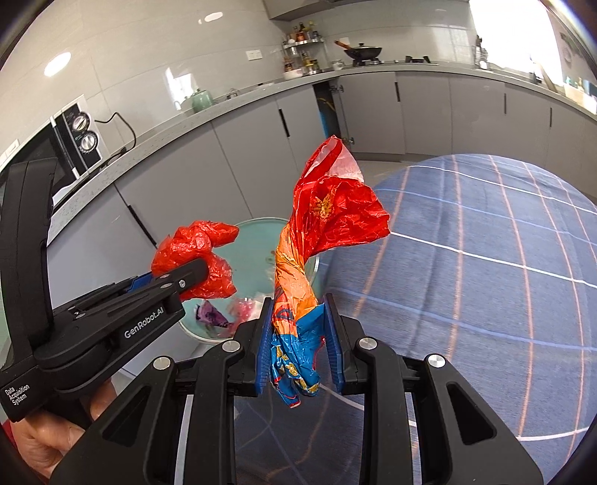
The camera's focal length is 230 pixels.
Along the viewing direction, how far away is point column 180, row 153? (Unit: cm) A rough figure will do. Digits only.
62

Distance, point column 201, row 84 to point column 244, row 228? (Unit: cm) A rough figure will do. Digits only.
131

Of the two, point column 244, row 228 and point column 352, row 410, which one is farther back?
point column 244, row 228

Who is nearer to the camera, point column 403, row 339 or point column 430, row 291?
point column 403, row 339

